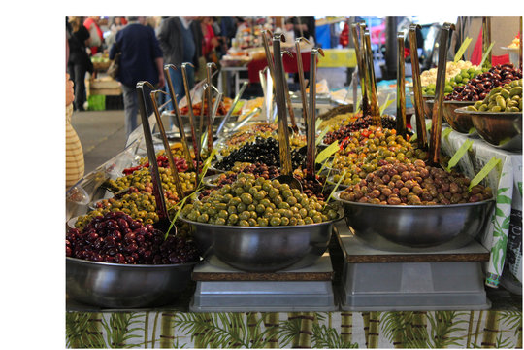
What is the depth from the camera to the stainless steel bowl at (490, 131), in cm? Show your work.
Edges: (455, 111), (522, 117)
Physical size across the line of sight: about 17.5 cm
Apparent size = sqrt((522 - 455)^2 + (117 - 111)^2) = 67 px
Focal length: about 590 px
Distance = focal length * physical size / apparent size = 590 * 17.5 / 67 = 154.1 cm
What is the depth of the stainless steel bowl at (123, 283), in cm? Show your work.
Edges: (65, 281), (190, 286)
Physical size across the line of sight: about 31.6 cm
Apparent size = sqrt((190 - 65)^2 + (286 - 281)^2) = 125 px
Distance = focal length * physical size / apparent size = 590 * 31.6 / 125 = 149.2 cm
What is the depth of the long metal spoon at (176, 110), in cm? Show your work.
Edges: (176, 69), (188, 167)
Physical size across the line of sight: about 32.9 cm
Apparent size = sqrt((188 - 176)^2 + (167 - 69)^2) = 99 px
Distance = focal length * physical size / apparent size = 590 * 32.9 / 99 = 196.1 cm
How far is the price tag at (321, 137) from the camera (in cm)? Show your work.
Edges: (326, 126), (317, 145)
Physical size across the line of sight: about 8.5 cm
Apparent size = sqrt((326 - 317)^2 + (145 - 126)^2) = 21 px
Distance = focal length * physical size / apparent size = 590 * 8.5 / 21 = 238.8 cm
